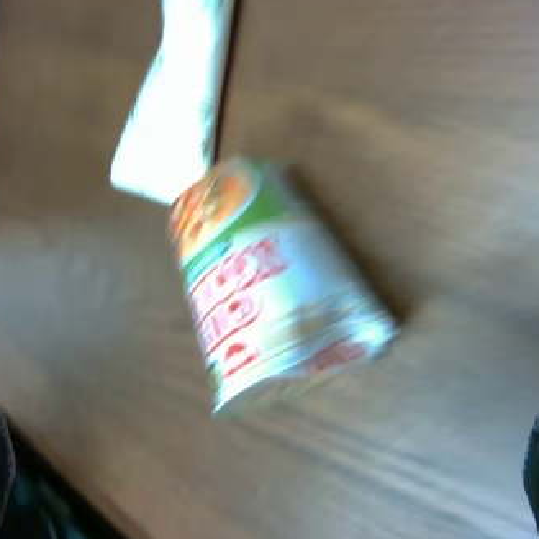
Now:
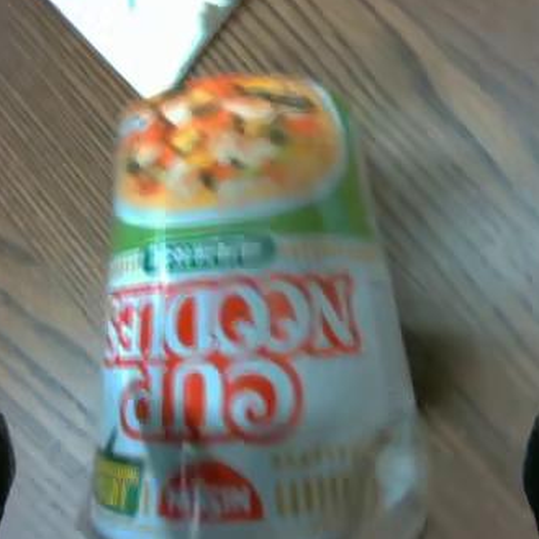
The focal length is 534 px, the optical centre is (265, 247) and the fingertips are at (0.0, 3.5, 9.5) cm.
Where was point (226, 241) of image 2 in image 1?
[212, 250]
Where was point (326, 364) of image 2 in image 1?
[272, 279]
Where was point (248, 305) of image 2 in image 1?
[227, 272]
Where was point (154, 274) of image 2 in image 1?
[191, 279]
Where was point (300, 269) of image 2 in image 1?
[247, 245]
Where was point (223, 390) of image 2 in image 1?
[230, 310]
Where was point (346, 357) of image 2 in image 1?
[282, 272]
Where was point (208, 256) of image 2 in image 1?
[208, 261]
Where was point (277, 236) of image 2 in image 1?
[231, 236]
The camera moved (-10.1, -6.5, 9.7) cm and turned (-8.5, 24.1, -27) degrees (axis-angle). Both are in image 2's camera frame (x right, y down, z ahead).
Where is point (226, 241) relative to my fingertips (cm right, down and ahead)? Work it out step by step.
In image 1: (212, 250)
Lens distortion: small
With the camera's turn undone = (212, 250) rotated by (8.5, -24.1, 27) degrees = (-8, 80)
Disparity in x = -8 − 226 = -234 px
Pixels from centre = -8 − 265 = -273 px
Depth = (focal length × move right − pixels from centre × move ahead) ÷ disparity = (534 × (-10.1) − (-273) × 9.7) ÷ (-234) = (-5393.4 − (-2648.1)) ÷ (-234) = -2745.3 ÷ (-234) = 11.7 cm
Right of the camera = (x − centre x) × depth ÷ focal length = (226 − 265) × 11.7 ÷ 534 = -0.9 cm
Down from the camera = (y − centre y) × depth ÷ focal length = (241 − 247) × 11.7 ÷ 534 = -0.1 cm
Offset = (right, down, depth) − fingertips = (-0.9, -0.1, 11.7) − (0.0, 3.5, 9.5) = (-0.9, -3.6, 2.2) cm
If I closed now, would that point be between the fingertips? no
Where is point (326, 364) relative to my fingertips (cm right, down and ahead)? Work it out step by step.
In image 1: (272, 279)
Lens distortion: small
With the camera's turn undone = (272, 279) rotated by (8.5, -24.1, 27) degrees = (45, 144)
Disparity in x = 45 − 326 = -281 px
Pixels from centre = 45 − 265 = -220 px
Depth = (focal length × move right − pixels from centre × move ahead) ÷ disparity = (534 × (-10.1) − (-220) × 9.7) ÷ (-281) = (-5393.4 − (-2134)) ÷ (-281) = -3259.4 ÷ (-281) = 11.6 cm
Right of the camera = (x − centre x) × depth ÷ focal length = (326 − 265) × 11.6 ÷ 534 = 1.3 cm
Down from the camera = (y − centre y) × depth ÷ focal length = (364 − 247) × 11.6 ÷ 534 = 2.5 cm
Offset = (right, down, depth) − fingertips = (1.3, 2.5, 11.6) − (0.0, 3.5, 9.5) = (1.3, -1.0, 2.1) cm
If I closed now, would that point be between the fingertips? no
